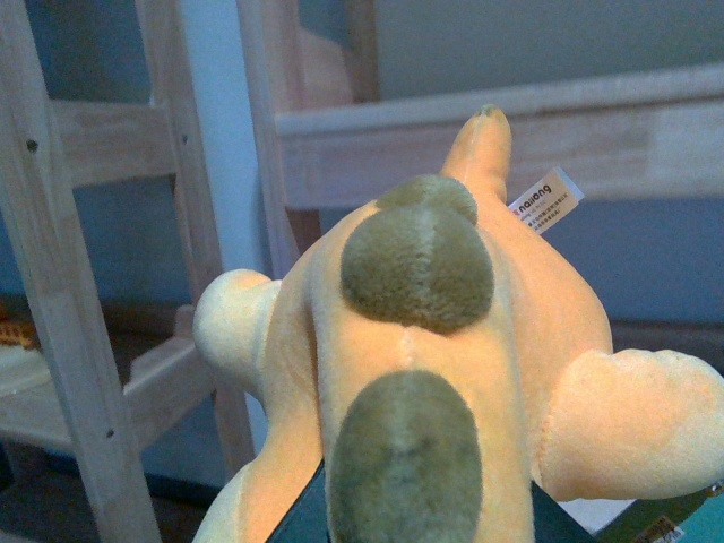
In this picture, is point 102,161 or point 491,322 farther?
point 102,161

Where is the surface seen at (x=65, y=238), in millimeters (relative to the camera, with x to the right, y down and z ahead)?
(-318, -41, 478)

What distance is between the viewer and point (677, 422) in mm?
115

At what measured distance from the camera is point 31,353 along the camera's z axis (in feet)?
2.17

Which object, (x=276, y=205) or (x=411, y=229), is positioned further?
(x=276, y=205)

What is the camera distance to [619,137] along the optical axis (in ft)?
0.97

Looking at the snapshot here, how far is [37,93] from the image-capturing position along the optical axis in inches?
17.42

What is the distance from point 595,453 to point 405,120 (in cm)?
27.6

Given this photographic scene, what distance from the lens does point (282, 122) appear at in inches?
14.23

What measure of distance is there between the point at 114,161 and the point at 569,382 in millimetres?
571

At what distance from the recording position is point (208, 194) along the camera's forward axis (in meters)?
0.70

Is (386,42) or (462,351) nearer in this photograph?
(462,351)

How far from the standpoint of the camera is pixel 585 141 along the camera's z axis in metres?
0.30

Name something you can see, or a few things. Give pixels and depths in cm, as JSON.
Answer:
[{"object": "plush toy", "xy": [431, 362], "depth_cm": 6.4}]

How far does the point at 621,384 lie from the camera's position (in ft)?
0.40

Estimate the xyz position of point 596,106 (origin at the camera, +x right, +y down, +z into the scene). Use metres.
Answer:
(0.154, -0.112, 0.294)

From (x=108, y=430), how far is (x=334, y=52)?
51.0 cm

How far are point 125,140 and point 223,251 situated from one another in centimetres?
24.6
